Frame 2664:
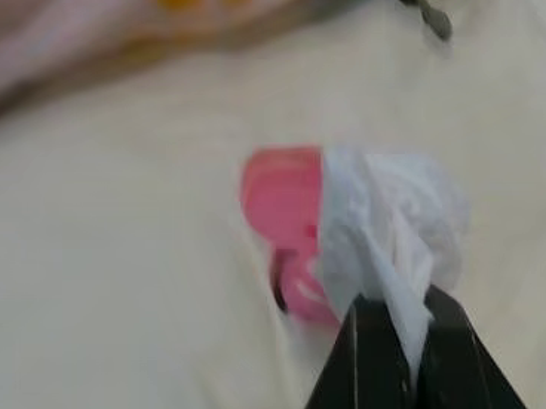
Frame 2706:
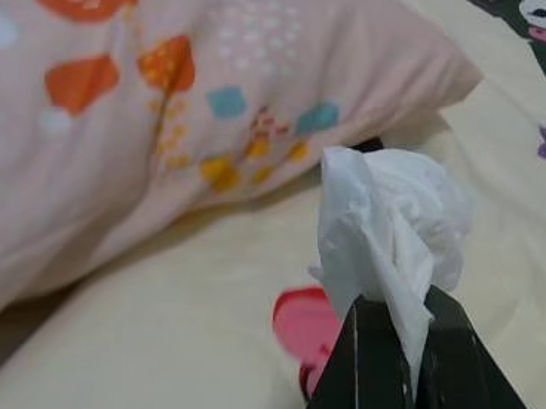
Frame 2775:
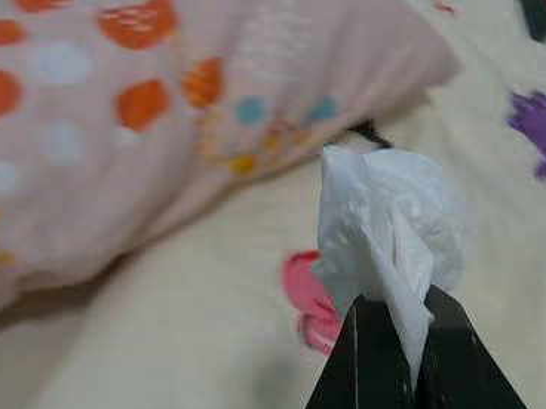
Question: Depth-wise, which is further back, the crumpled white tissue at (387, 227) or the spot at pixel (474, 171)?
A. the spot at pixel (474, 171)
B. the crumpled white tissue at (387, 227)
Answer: A

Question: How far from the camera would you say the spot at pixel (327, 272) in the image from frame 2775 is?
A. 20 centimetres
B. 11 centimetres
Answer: B

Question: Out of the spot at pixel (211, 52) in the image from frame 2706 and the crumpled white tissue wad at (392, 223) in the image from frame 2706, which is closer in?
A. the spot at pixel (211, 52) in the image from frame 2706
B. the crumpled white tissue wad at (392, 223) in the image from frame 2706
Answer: B

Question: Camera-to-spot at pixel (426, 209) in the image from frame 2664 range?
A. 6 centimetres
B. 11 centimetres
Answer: B

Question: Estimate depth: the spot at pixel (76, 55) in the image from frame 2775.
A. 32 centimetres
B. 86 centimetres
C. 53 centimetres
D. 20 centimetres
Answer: A

